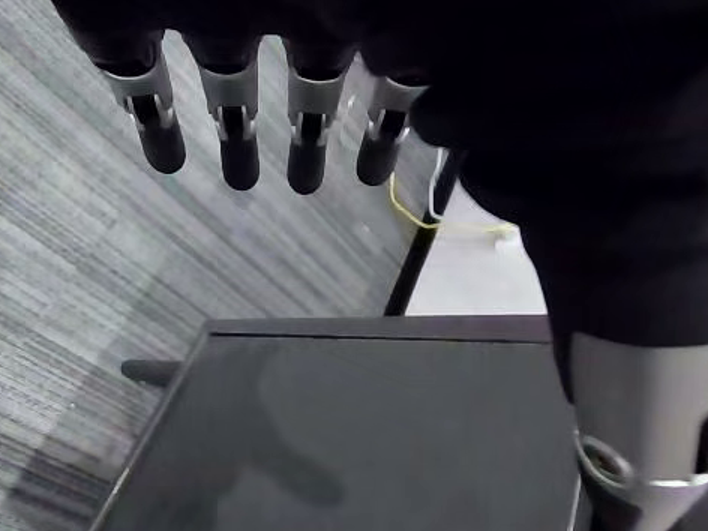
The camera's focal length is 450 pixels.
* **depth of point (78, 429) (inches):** 22.1
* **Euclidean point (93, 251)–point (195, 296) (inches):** 6.2
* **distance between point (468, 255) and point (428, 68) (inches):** 35.9
